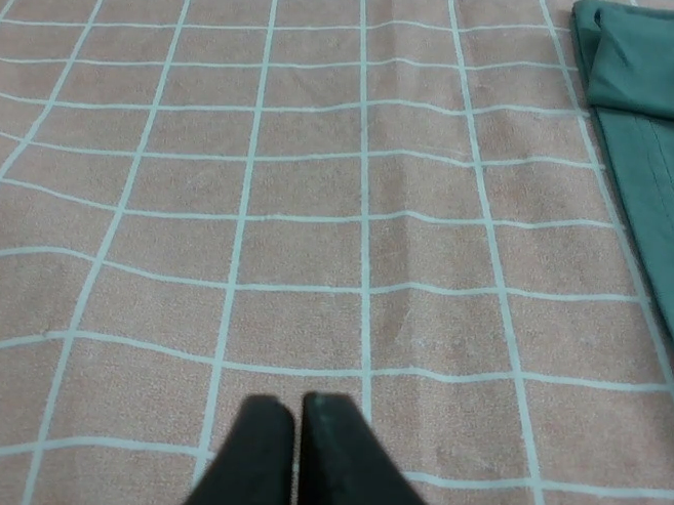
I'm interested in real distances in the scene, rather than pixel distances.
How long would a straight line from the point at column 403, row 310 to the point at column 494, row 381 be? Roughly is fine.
~4cm
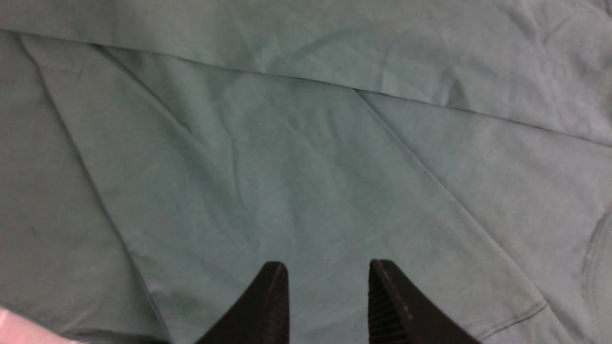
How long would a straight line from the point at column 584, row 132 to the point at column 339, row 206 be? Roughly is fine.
~18cm
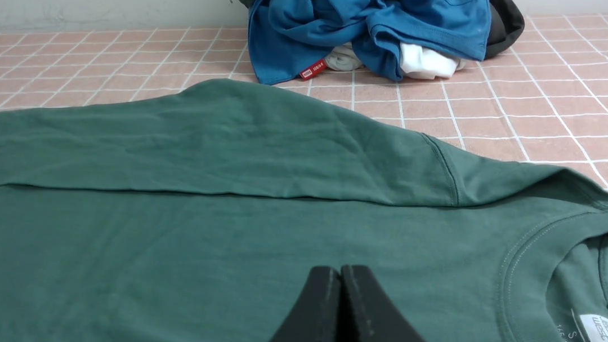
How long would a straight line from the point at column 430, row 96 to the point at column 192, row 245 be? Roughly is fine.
~30cm
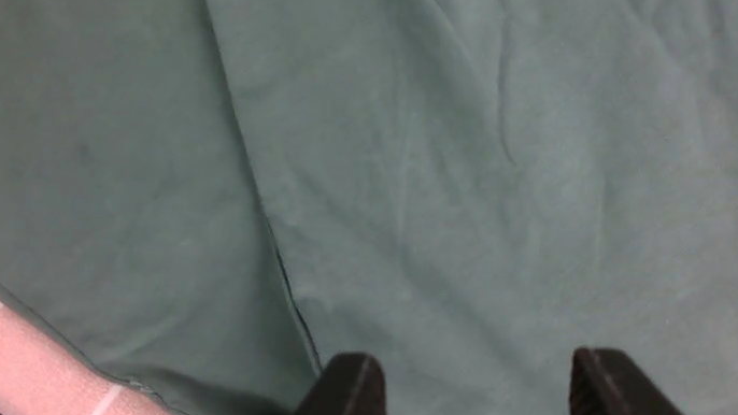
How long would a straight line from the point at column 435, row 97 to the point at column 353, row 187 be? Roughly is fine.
~4cm
